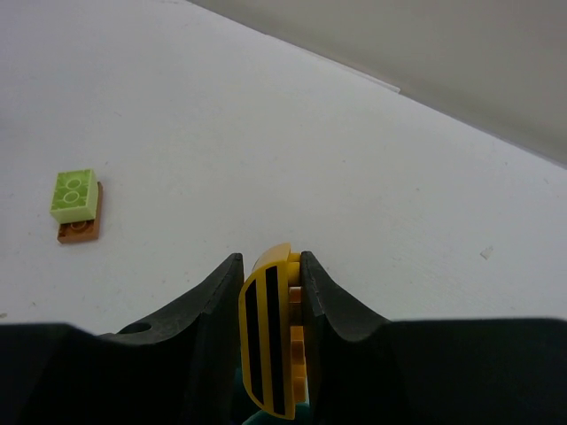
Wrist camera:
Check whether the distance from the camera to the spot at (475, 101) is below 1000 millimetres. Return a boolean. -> True
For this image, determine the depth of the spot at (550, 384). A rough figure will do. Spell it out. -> Thirty millimetres.
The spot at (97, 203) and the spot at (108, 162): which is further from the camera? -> The spot at (108, 162).
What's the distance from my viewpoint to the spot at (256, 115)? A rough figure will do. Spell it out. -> Four hundred forty-one millimetres.
